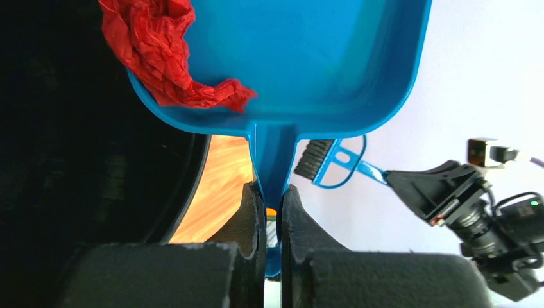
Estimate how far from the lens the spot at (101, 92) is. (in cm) About 21.4 cm.
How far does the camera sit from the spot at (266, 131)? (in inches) Close to 4.7 in.
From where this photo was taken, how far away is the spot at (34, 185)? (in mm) 212 mm or so.
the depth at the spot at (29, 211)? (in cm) The spot at (29, 211) sits about 19.1 cm away.
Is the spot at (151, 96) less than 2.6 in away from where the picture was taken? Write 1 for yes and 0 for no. 0
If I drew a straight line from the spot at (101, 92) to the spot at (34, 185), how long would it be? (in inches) About 3.5 in.
